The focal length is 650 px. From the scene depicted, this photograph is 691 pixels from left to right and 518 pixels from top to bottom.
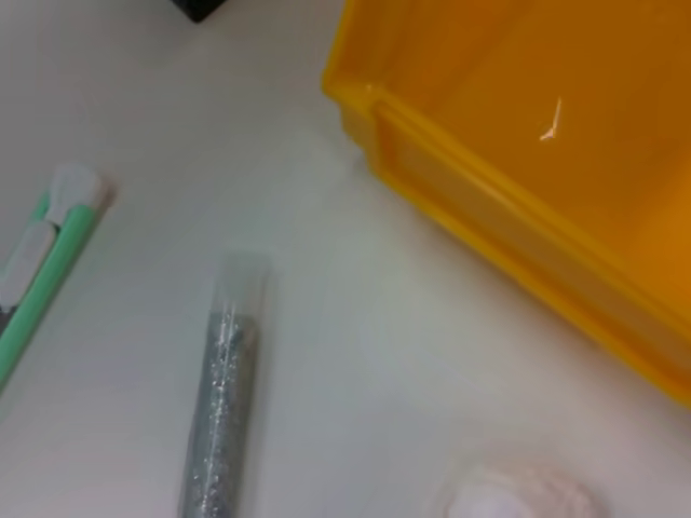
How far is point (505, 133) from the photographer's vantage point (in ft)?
0.708

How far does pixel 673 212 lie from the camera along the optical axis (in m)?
0.210

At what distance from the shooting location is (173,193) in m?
0.218

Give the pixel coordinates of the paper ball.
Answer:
(518, 499)

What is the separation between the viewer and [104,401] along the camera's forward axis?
0.658 feet

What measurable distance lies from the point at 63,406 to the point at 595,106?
0.193m

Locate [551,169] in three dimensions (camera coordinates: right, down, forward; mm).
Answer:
(64, -29, 213)

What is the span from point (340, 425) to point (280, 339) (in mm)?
32

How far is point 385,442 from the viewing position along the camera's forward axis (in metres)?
0.197

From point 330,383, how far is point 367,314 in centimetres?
2.4

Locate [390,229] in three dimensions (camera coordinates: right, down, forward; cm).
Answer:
(1.2, -1.0, 21.5)

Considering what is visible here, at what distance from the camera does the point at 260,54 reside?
0.231 meters

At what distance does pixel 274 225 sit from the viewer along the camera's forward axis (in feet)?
0.705

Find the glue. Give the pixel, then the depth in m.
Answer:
(221,410), 0.196 m

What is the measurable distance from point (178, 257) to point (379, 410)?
0.081m

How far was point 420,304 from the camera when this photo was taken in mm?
208
